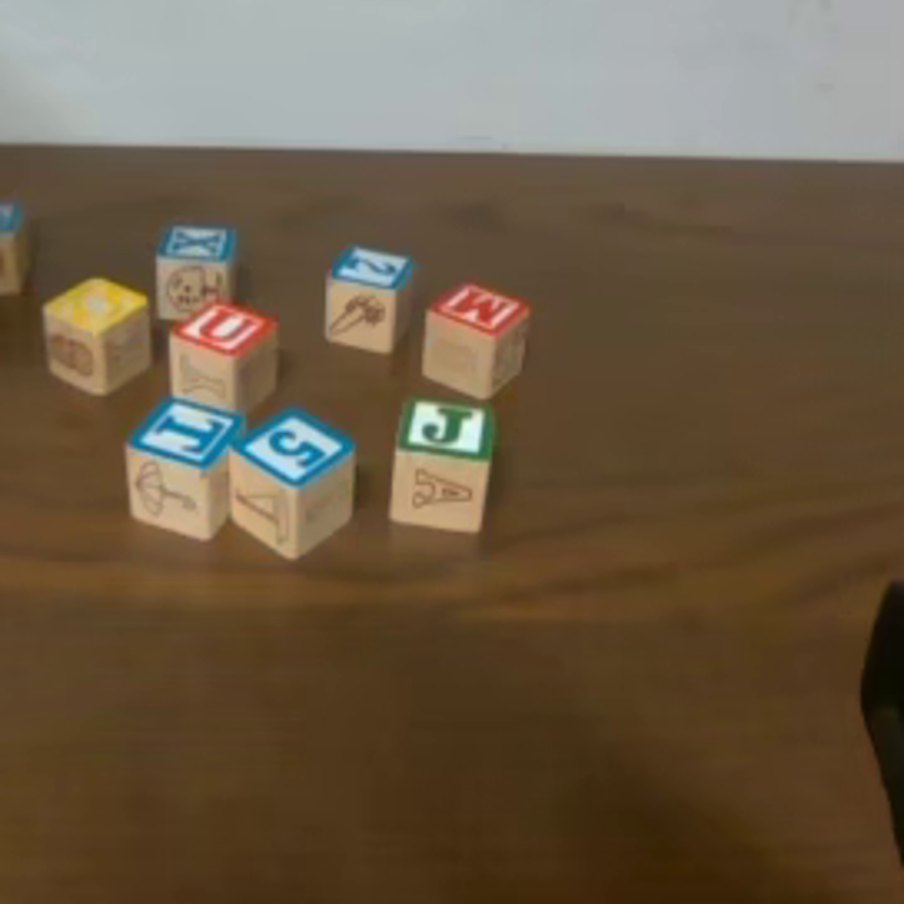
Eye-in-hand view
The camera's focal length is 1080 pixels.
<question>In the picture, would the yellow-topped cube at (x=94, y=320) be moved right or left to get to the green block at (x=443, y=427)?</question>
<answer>Right</answer>
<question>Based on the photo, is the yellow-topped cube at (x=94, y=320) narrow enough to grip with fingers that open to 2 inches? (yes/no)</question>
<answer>Yes</answer>
